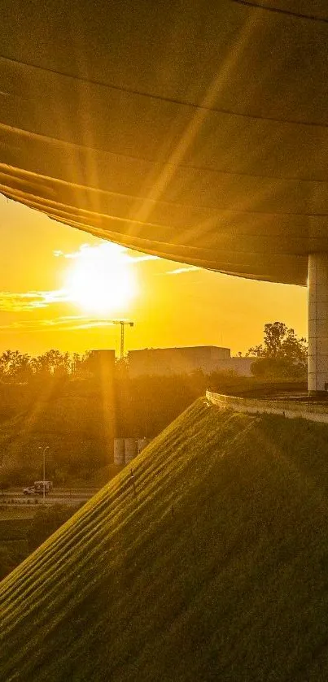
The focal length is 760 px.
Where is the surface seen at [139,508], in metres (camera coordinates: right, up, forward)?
(-0.68, -4.66, 21.08)

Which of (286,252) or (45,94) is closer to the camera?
(45,94)

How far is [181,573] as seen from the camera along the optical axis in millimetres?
14891

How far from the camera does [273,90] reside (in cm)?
1986

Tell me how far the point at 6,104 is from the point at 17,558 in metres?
22.0

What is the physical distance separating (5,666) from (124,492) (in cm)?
1045

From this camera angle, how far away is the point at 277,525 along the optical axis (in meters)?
14.3

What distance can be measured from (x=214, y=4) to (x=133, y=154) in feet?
29.3

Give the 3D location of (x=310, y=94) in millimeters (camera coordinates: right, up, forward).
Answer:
(3891, 6550, 20125)

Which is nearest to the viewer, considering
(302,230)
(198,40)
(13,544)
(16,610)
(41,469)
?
(198,40)

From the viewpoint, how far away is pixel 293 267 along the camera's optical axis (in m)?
44.9

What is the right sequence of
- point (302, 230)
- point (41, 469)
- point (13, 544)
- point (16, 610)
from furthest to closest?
1. point (41, 469)
2. point (13, 544)
3. point (302, 230)
4. point (16, 610)

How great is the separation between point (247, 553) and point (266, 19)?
36.9 ft

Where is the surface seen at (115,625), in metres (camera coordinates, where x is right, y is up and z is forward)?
(-0.94, -5.47, 14.56)

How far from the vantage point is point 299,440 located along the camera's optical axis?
17391 millimetres

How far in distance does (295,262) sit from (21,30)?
89.1ft

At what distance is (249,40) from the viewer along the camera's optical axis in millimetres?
17375

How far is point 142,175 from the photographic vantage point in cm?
2708

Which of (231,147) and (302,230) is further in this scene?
(302,230)

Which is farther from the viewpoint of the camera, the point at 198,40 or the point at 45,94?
the point at 45,94

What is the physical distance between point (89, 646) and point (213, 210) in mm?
21211

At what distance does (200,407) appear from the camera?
30.9m

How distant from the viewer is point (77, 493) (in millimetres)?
60375
